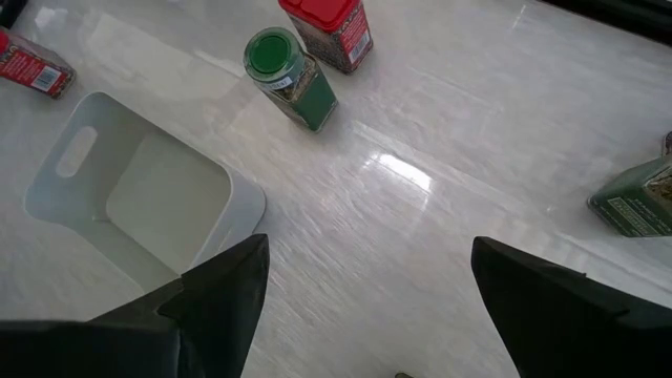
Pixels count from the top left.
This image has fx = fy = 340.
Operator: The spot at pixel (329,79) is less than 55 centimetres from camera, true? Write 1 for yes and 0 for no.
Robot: 1
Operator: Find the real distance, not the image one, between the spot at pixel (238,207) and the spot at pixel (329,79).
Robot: 16.7 centimetres.
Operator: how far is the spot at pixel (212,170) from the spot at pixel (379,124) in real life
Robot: 18.7 centimetres.
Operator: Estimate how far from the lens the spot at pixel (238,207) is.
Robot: 28.9 centimetres.
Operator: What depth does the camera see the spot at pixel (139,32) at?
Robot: 43.7 centimetres.
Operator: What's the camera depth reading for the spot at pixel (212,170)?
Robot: 37.3 centimetres.
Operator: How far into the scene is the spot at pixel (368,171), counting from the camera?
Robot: 33.3 centimetres.
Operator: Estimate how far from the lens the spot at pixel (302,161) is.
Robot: 35.1 centimetres.
